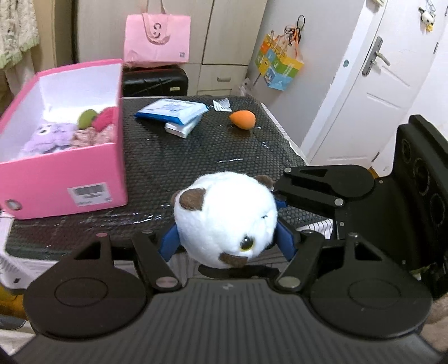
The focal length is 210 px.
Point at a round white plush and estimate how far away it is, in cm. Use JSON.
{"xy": [224, 218], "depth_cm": 11.5}
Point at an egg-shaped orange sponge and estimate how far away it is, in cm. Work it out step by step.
Pixel: (243, 119)
Opposite edges: (229, 119), (256, 119)
Size in the image = 256 - 229 = 27 px
Actual size: about 5.5 cm
Depth = focal length * actual size / size in the image = 210 * 5.5 / 27 = 42.8 cm
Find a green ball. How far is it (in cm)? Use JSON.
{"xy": [87, 118], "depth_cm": 30.7}
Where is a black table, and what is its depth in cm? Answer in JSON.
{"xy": [179, 162], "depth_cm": 33.6}
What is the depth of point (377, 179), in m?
0.15
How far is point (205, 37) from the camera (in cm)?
98.3
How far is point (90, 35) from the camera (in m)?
0.67
